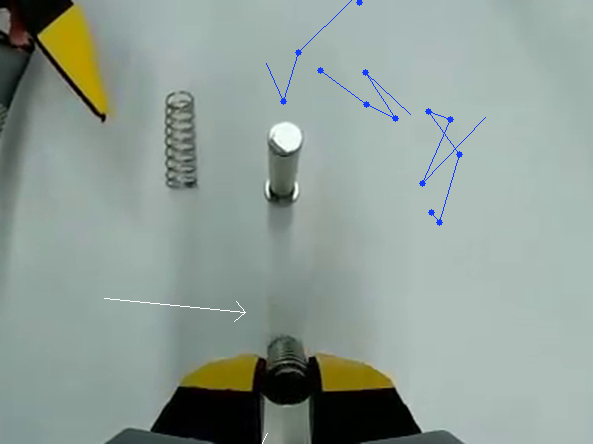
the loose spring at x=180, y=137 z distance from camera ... 16.2 cm
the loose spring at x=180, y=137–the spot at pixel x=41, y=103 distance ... 12.0 cm
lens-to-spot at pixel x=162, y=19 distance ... 18.6 cm
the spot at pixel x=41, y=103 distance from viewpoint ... 16.6 cm
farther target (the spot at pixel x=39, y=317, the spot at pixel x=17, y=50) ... the spot at pixel x=17, y=50
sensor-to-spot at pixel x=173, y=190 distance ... 15.8 cm
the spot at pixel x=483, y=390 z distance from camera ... 14.3 cm
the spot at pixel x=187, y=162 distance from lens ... 16.0 cm
